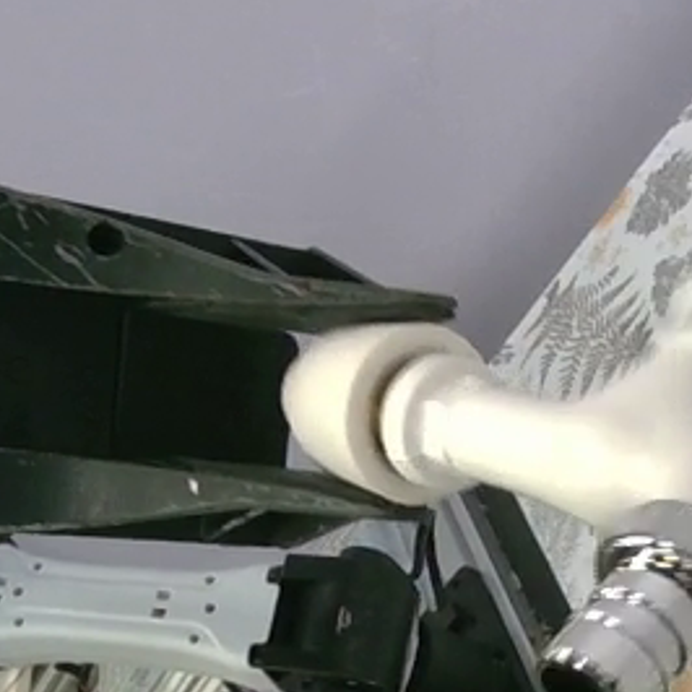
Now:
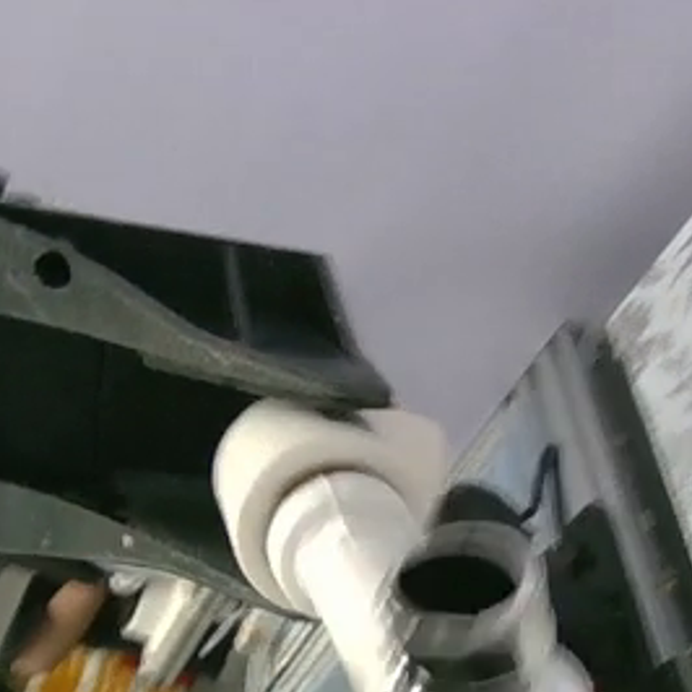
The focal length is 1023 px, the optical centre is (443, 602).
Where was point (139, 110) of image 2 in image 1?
out of view
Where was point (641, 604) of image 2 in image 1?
[525, 657]
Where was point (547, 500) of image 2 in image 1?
[425, 566]
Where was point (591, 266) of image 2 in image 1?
hidden
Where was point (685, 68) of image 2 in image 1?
[523, 170]
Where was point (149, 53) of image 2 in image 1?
[9, 139]
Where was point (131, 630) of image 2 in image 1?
out of view
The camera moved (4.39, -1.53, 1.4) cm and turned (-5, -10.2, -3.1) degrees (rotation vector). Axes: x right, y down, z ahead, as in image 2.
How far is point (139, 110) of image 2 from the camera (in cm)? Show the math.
In image 1: out of view, so can't triangulate
Depth by eye: about 66.9 cm
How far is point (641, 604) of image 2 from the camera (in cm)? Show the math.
In image 1: (525, 657)
Lens distortion: small
Corrected for the turn = (525, 657) rotated by (5, 10.2, 3.1) degrees = (712, 577)
Disparity in x = 712 - 641 = 71 px
Pixels from centre = 712 - 443 = 269 px
Depth = (focal length * move right - pixels from centre * move ahead) / disparity = (1023 * 4.39 - 269 * 1.4) / 71 = (4490.97 - 376.6) / 71 = 4114.37 / 71 = 57.9 cm
